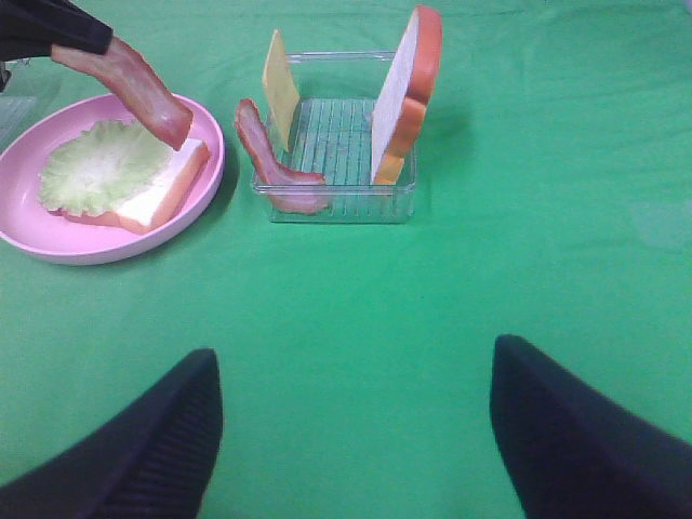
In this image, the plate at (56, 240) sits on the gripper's left.
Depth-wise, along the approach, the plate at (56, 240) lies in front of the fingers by 34 centimeters.
